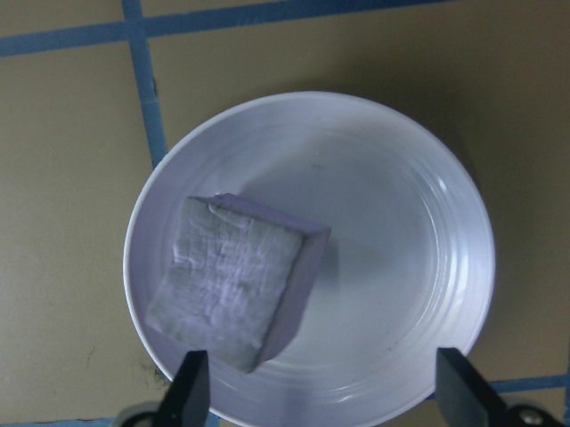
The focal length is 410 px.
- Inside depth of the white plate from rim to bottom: 23 millimetres
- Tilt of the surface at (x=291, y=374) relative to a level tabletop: 17°
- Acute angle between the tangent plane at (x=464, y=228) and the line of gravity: 45°
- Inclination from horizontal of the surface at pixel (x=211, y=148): 42°
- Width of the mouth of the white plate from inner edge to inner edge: 191 millimetres
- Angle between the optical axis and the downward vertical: 14°
